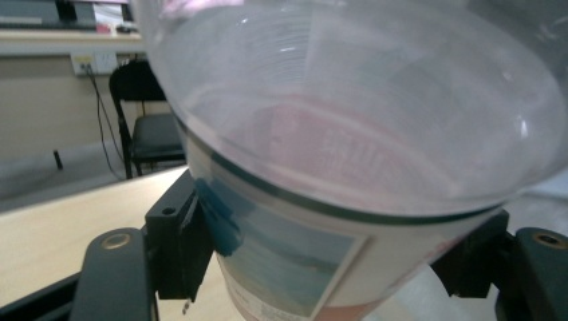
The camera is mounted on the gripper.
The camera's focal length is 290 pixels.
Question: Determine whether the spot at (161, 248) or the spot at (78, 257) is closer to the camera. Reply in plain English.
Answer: Comparing the spot at (161, 248) with the spot at (78, 257), the nearer to the camera is the spot at (161, 248).

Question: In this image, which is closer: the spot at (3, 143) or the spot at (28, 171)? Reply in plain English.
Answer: Between the spot at (3, 143) and the spot at (28, 171), the one closer to the camera is the spot at (3, 143).

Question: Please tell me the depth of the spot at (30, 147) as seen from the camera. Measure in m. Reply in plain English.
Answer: The distance between the lens and the spot at (30, 147) is 1.34 metres.

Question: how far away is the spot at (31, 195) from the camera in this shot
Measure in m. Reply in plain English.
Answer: The depth of the spot at (31, 195) is 1.45 metres.

